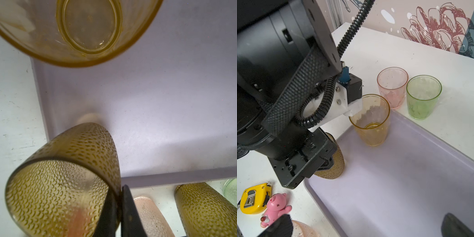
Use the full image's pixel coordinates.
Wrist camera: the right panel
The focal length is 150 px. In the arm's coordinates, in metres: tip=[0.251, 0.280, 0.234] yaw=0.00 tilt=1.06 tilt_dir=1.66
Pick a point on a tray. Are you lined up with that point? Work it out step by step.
Tray: pixel (421, 188)
Going straight down, the gripper lands at: (386, 233)
Gap right in the picture ≈ 0.076 m
Gap up in the picture ≈ 0.071 m
Picture right, in the arm's axes = (cos(yaw), sin(yaw)) = (cos(0.00), sin(0.00)) = (1.000, 0.000)
Picture up, in the arm's axes = (-sin(yaw), cos(yaw)) = (0.000, 1.000)
Move = gap right × picture right + gap up × picture up = 0.076 × (1.000, 0.000) + 0.071 × (0.000, 1.000) = (0.076, 0.071) m
Goal = tip + move = (0.251, 0.280) + (0.076, 0.071) = (0.327, 0.351) m
Length of the move = √(0.076² + 0.071²) = 0.104 m
Lined up (within 0.02 m)? 0.104 ≥ 0.02, so no
